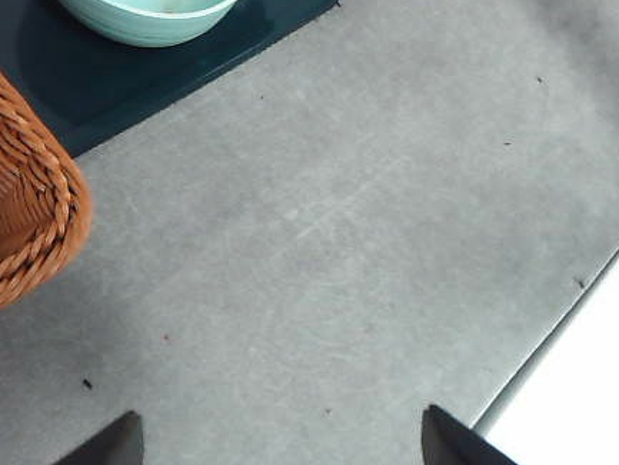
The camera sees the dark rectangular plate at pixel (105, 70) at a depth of 364 mm.
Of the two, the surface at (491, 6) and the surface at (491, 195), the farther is the surface at (491, 6).
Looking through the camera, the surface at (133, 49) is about 377 mm away.
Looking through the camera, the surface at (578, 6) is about 558 mm away.
